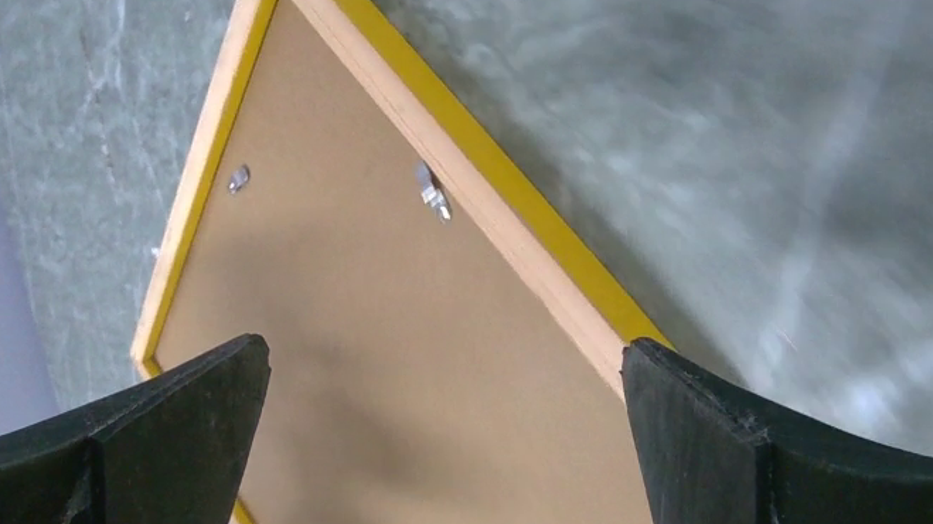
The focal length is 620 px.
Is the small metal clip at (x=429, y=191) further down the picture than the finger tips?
no
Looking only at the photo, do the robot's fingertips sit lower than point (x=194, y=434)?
no
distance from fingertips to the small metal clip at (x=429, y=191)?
105 millimeters
